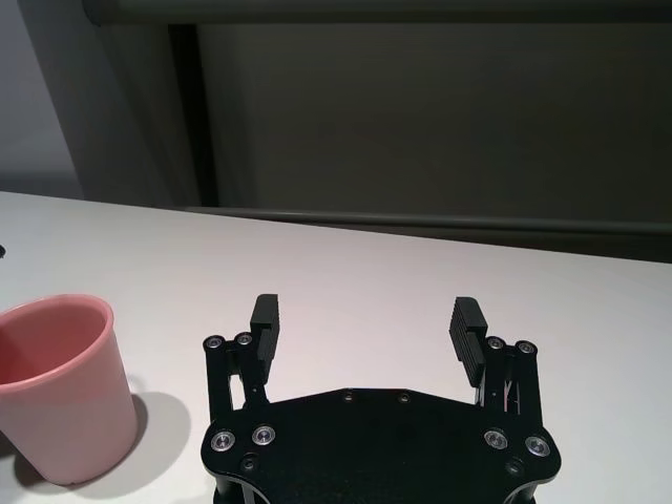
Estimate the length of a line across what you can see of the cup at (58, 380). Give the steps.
Real size ≈ 10.1 cm
Edges: (41, 299), (81, 481)
Size in the image = √((81 − 41)² + (481 − 299)²) = 186 px
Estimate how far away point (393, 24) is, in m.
0.760
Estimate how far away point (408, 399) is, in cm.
11.5
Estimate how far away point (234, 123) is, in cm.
90.5
